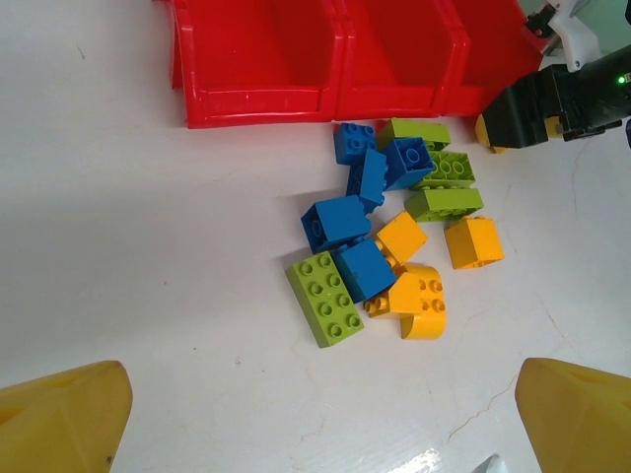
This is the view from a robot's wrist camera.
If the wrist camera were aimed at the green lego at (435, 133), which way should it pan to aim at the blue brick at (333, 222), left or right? left
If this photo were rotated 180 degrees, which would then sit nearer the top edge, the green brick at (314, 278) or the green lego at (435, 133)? the green brick
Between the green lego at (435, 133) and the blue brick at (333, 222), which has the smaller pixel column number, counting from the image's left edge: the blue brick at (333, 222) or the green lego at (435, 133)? the blue brick
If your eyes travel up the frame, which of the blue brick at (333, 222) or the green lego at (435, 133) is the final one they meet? the green lego
